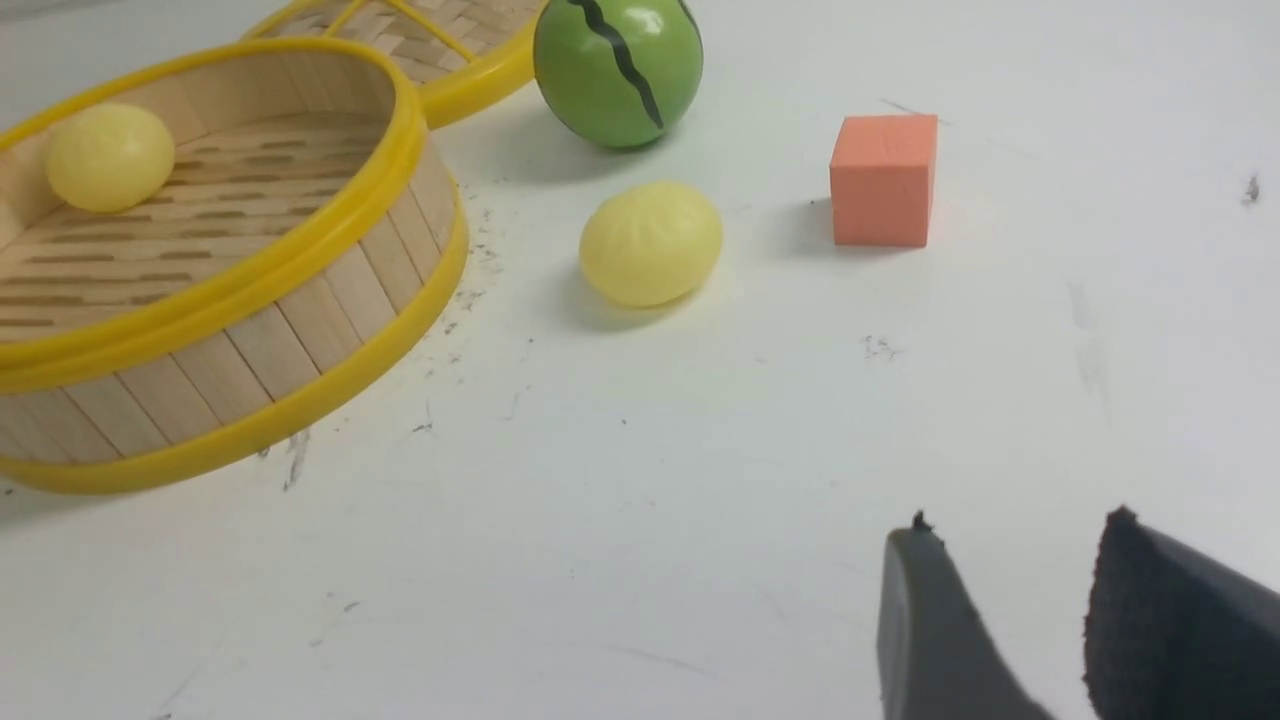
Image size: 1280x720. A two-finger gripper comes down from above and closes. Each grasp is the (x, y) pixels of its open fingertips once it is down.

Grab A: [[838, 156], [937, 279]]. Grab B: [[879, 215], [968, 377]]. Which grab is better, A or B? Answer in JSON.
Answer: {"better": "A", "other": "finger_hits_object"}

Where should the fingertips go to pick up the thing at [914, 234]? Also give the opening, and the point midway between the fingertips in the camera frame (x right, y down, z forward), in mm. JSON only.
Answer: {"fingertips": [[797, 232], [979, 185]], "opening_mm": 66, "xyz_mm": [82, -60, 327]}

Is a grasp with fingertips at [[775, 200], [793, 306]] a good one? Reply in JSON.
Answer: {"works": false, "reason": "misses"}

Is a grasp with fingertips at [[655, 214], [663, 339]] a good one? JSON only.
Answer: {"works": true}

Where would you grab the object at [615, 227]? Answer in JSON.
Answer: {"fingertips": [[562, 278], [757, 243]]}

